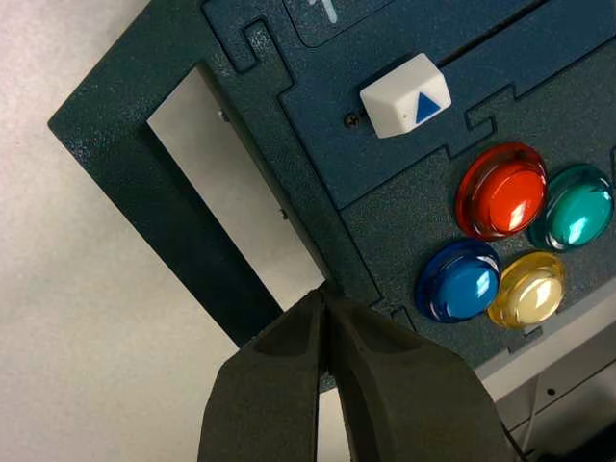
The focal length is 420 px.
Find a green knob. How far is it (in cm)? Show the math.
Position in the image: (574, 220)
Endpoints: (559, 250), (594, 168)
Span in the image = sqrt((594 - 559)^2 + (250 - 168)^2) = 89 px
Actual span: about 2.9 cm
Depth = focal length * actual span / span in the image = 420 * 2.9 / 89 = 13.7 cm
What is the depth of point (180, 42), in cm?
9.4
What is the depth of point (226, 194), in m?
0.198
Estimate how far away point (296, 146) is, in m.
0.110
